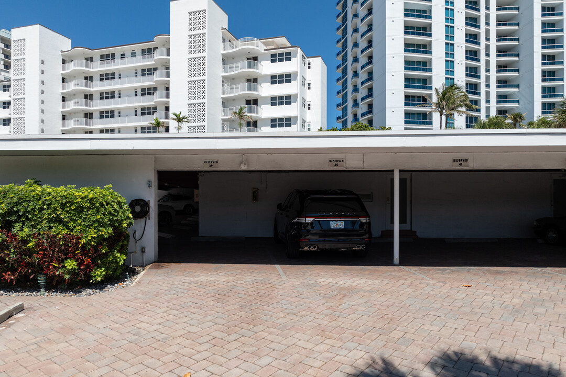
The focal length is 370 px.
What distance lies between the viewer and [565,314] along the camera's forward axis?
16.7 ft

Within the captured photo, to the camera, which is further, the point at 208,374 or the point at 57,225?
the point at 57,225

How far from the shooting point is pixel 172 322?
16.1ft

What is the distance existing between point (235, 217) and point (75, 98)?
163 ft

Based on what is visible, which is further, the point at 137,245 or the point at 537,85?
the point at 537,85

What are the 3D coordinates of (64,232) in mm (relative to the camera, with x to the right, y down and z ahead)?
(-3536, 717, 5992)

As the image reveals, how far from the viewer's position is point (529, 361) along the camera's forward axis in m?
3.76

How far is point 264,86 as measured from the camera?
4491cm

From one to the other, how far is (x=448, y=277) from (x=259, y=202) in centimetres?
710

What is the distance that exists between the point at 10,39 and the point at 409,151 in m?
92.4

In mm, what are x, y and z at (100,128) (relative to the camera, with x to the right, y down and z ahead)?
(-24463, -8131, 49688)

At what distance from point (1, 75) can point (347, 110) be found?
65.6m

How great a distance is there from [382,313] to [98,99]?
54283mm

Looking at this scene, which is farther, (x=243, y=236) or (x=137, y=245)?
(x=243, y=236)

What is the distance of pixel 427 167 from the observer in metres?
8.59

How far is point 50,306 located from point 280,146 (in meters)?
4.64

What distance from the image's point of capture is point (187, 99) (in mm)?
45219

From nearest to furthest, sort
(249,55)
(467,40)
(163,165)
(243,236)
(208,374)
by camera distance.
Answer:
(208,374) → (163,165) → (243,236) → (249,55) → (467,40)

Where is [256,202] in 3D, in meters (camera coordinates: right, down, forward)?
(-0.93, 0.51, 12.99)

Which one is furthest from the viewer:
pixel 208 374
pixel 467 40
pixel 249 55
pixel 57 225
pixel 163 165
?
pixel 467 40

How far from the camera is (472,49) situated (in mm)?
56250

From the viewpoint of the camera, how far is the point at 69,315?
16.9 feet

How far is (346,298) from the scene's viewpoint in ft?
19.4
